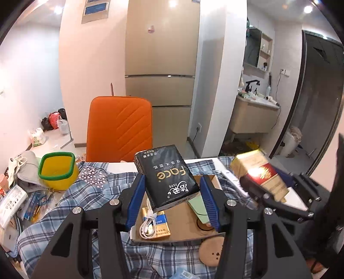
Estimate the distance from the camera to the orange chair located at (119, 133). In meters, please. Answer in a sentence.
The distance between the camera and the orange chair located at (119, 133) comes out to 0.592 m.
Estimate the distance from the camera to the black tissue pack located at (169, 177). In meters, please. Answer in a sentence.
The distance between the camera and the black tissue pack located at (169, 177) comes out to 0.117 m.
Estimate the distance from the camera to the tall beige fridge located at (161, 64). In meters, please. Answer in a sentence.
The distance between the camera and the tall beige fridge located at (161, 64) comes out to 0.801 m.
